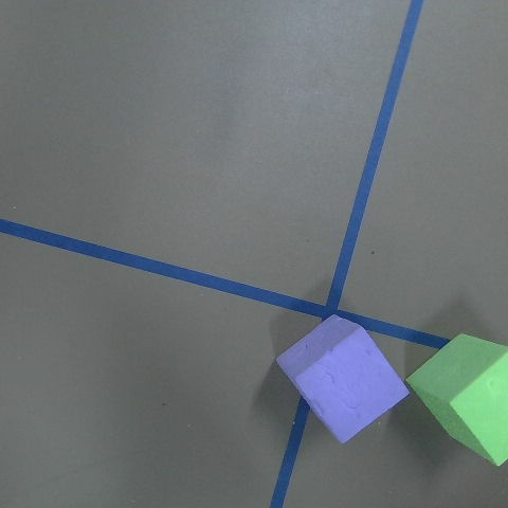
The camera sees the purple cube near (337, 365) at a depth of 0.34 meters.
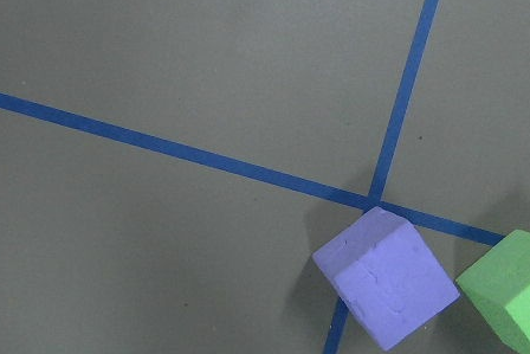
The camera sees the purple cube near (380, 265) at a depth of 0.34 meters.
